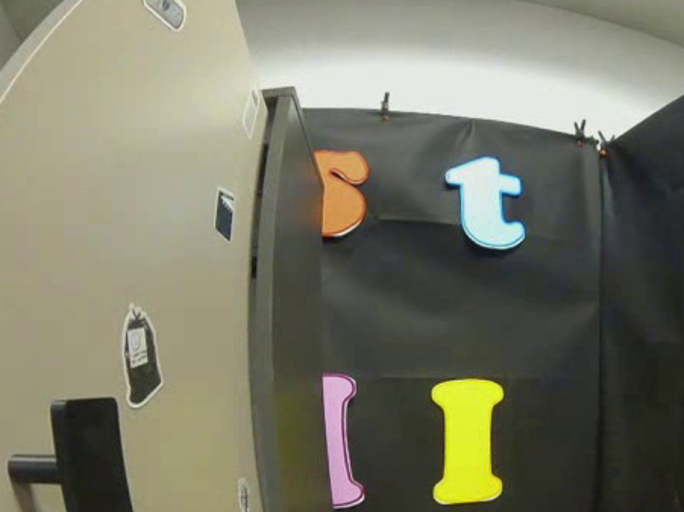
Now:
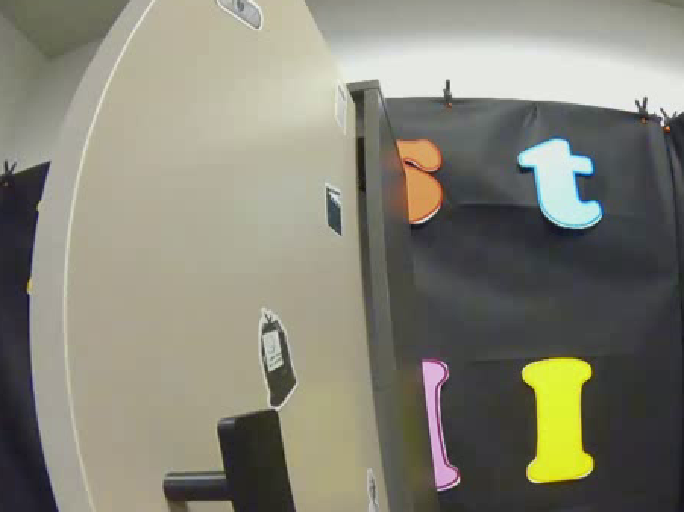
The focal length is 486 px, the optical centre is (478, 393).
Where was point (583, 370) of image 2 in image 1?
[494, 392]
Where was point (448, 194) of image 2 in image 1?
[370, 208]
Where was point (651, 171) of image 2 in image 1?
[581, 195]
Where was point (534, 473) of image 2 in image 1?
[440, 494]
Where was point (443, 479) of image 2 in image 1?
[344, 496]
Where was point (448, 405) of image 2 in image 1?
[353, 421]
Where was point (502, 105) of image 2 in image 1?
[438, 120]
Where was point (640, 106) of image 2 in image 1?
[578, 129]
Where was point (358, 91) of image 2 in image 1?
[272, 97]
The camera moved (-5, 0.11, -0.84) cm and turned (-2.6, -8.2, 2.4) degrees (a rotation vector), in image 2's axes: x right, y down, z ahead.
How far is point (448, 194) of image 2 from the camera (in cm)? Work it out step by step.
Match in image 1: (370, 208)
Lens distortion: too large to triangulate
Depth by eye ≈ 106.8 cm
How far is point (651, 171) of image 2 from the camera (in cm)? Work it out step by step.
Match in image 1: (581, 195)
Lens distortion: too large to triangulate
Depth by eye ≈ 118.6 cm
